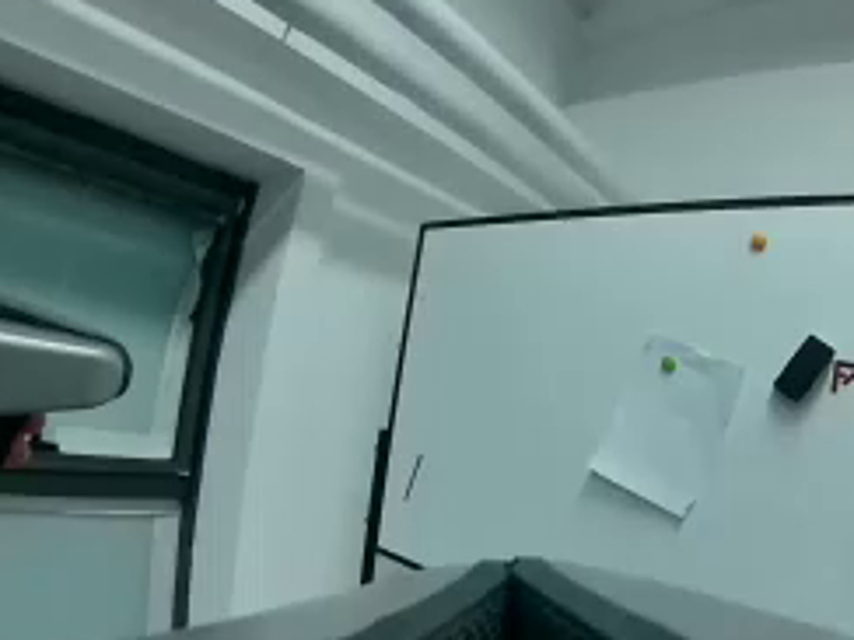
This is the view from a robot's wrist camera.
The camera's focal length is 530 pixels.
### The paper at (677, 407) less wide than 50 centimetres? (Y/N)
Y.

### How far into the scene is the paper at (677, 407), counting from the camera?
Depth: 0.966 metres.

